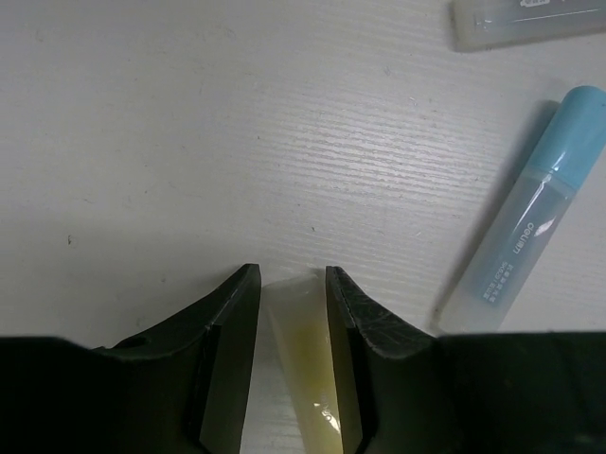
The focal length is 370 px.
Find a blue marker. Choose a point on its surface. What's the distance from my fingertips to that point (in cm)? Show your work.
Where the fingertips would meet: pixel (291, 272), depth ≈ 14.9 cm
Blue marker: pixel (569, 148), depth ≈ 14.8 cm
Ahead = object depth - fingertip depth = 14.8 - 14.9 = -0.1 cm
Right of the fingertips ≈ 11.2 cm
Down from the fingertips ≈ -5.0 cm
Straight-line distance = sqrt(ahead^2 + right^2 + down^2) = sqrt((-0.1)^2 + 11.2^2 + (-5.0)^2) = 12.3 cm
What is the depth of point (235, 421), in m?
0.105
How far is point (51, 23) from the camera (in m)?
0.143
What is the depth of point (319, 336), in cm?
15.0
